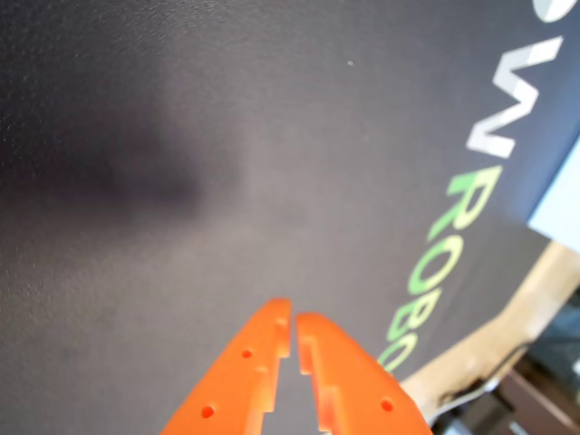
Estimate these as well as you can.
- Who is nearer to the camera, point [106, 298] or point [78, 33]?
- Point [78, 33], I think.
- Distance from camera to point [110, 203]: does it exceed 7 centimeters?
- Yes
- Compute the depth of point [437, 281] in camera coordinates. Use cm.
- Point [437, 281] sits about 49.1 centimeters away.
